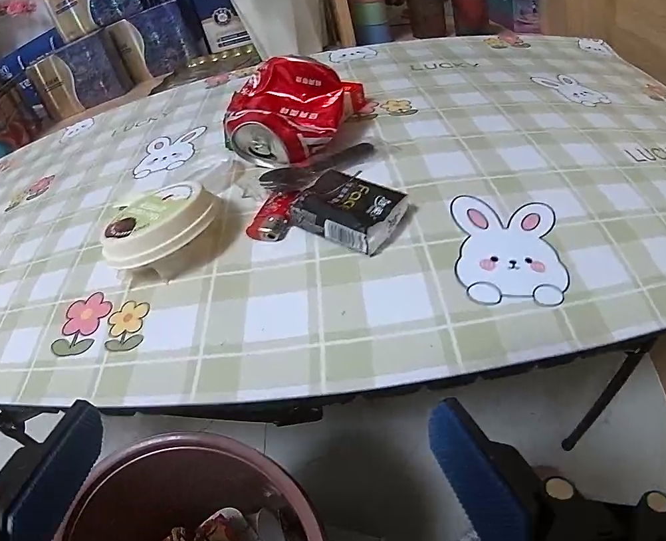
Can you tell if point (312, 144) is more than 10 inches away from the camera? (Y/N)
Y
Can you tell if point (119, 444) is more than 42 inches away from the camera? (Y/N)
N
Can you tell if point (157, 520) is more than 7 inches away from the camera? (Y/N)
Y
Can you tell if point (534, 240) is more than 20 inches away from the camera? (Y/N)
N
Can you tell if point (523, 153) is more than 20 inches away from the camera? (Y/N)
N
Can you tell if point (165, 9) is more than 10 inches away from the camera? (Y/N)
Y
